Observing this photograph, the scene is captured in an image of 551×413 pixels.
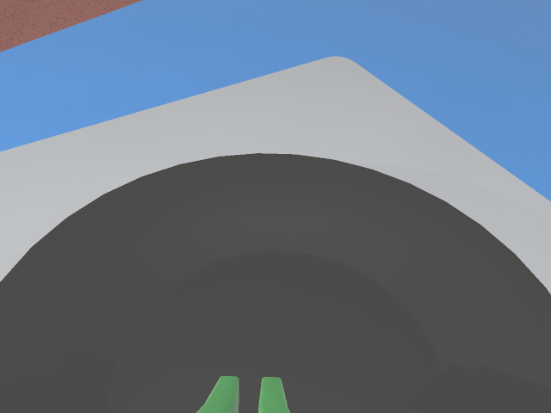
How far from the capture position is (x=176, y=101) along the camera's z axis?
34.2cm

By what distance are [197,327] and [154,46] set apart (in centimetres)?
24.6

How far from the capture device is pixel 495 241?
9.30 inches

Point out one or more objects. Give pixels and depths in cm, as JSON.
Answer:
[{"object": "plate", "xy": [271, 302], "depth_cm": 23.0}]

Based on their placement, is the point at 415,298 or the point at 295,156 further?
the point at 295,156

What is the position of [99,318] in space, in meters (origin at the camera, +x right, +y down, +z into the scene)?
(-0.071, 0.045, 0.214)

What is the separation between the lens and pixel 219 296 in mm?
231

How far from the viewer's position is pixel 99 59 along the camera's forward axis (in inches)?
14.68

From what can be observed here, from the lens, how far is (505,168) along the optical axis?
0.314 meters

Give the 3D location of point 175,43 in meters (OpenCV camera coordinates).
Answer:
(-0.075, -0.122, 0.396)

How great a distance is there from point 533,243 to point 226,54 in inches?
9.60

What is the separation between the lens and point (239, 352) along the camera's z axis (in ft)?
0.696

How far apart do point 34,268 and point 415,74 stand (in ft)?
0.951

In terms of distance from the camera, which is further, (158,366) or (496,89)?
(496,89)

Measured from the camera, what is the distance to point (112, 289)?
0.733 ft

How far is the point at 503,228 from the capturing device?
277mm

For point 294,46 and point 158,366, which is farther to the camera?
point 294,46

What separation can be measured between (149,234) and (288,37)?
0.773 feet
